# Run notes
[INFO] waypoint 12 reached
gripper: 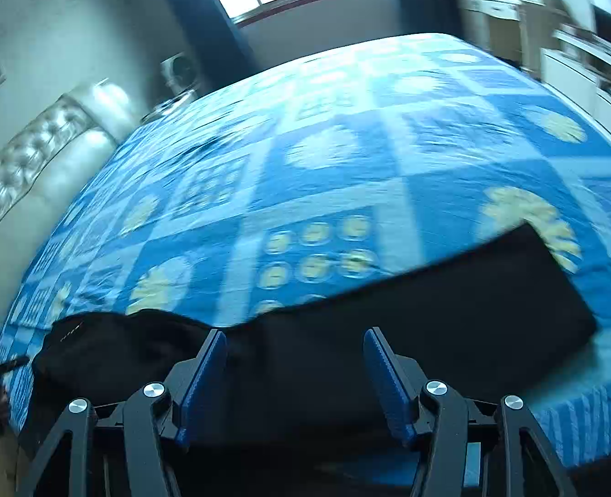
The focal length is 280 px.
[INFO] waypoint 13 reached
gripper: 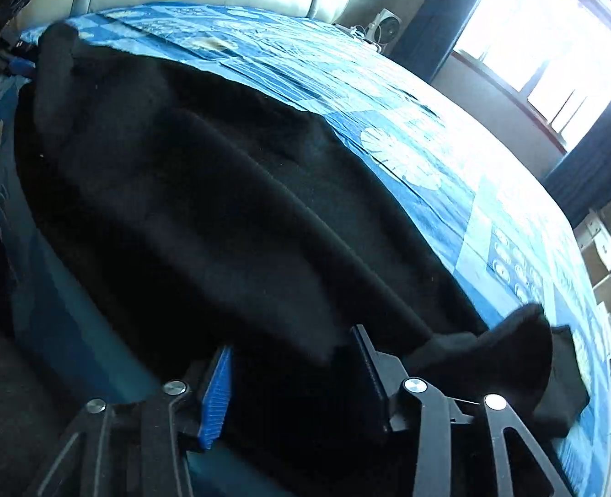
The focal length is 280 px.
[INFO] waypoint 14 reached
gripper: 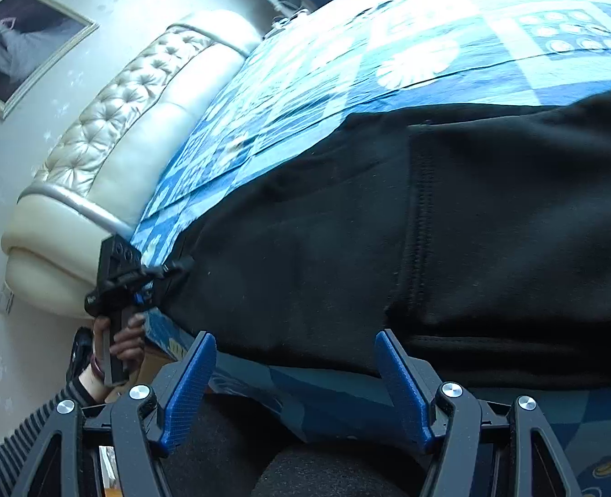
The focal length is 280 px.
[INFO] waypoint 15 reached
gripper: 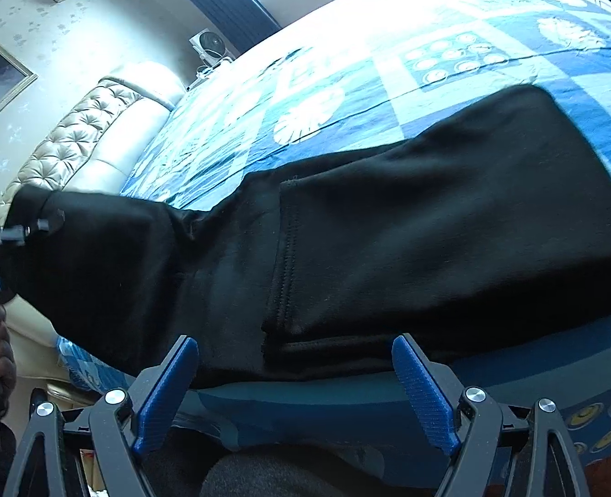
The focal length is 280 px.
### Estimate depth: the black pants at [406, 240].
146 millimeters

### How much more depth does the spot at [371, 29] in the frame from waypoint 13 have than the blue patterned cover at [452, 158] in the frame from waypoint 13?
1454 millimeters

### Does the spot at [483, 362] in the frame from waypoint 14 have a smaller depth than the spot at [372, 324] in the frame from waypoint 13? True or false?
true

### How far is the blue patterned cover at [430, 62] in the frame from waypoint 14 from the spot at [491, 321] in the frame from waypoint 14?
302 millimeters

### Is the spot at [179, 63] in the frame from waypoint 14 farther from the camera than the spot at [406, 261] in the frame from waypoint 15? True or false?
true

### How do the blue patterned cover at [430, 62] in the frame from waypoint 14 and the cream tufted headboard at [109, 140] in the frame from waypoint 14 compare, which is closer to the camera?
the blue patterned cover

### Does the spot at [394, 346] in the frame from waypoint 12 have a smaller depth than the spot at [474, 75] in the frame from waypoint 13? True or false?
true

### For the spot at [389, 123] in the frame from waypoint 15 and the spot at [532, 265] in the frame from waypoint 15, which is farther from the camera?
the spot at [389, 123] in the frame from waypoint 15

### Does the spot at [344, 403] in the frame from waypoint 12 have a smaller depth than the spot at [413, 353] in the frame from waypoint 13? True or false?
false

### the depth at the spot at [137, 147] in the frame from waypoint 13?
147 millimeters

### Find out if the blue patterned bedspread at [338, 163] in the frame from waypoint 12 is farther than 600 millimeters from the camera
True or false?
false

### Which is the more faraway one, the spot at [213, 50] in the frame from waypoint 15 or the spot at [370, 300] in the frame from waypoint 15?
the spot at [213, 50] in the frame from waypoint 15

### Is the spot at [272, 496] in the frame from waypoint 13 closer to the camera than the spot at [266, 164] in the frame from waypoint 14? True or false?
true

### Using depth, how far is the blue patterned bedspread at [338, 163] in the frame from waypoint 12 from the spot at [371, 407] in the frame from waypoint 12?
322 millimeters

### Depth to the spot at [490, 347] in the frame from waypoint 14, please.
94 millimeters

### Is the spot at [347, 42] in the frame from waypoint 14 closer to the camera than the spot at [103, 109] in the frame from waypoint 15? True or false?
true

